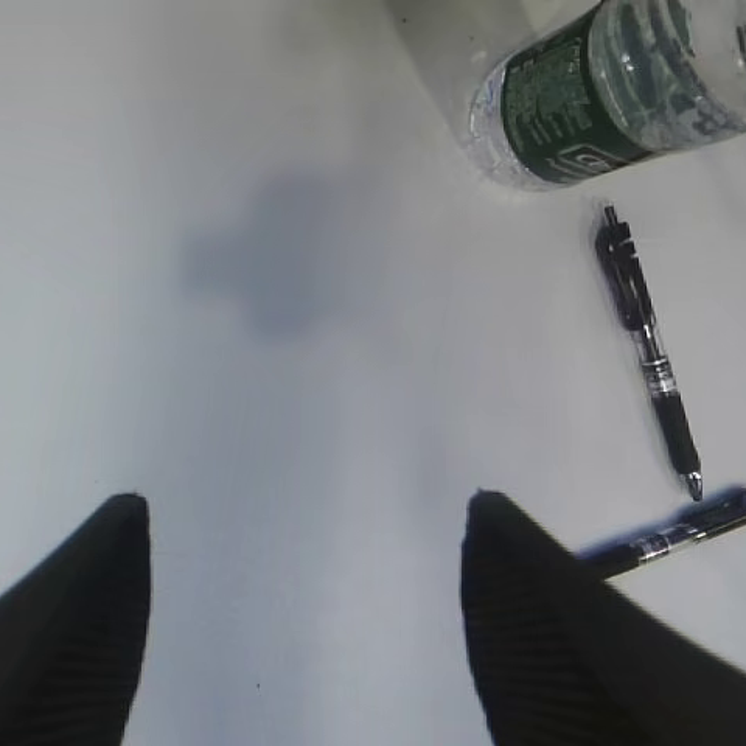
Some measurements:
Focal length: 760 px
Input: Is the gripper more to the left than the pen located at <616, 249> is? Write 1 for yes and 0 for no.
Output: 1
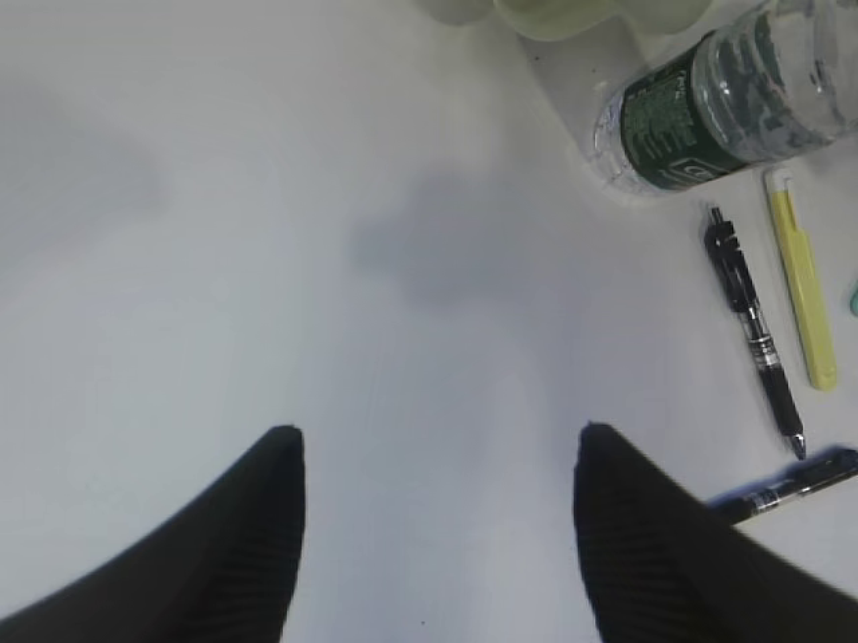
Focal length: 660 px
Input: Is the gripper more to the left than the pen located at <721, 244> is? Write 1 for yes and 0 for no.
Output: 1
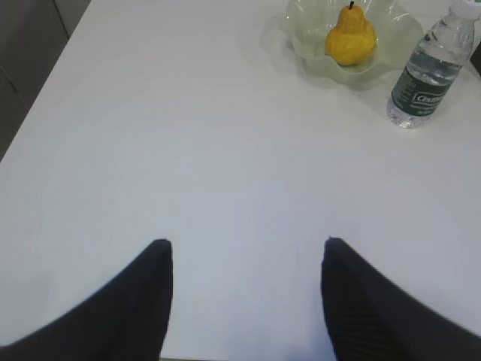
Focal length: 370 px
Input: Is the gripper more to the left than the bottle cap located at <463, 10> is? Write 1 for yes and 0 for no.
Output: 1
